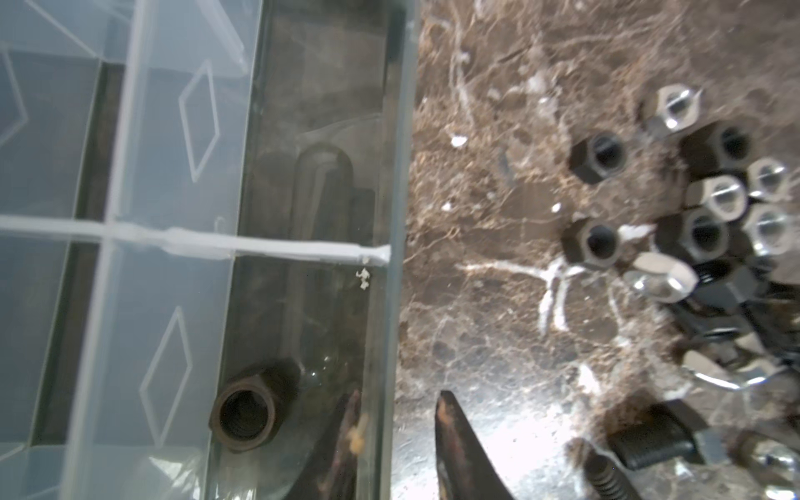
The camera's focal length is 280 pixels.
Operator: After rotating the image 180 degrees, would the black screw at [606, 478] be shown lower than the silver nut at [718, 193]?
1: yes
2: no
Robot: 2
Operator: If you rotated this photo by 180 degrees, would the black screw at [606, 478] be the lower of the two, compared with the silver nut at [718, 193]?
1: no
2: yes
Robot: 1
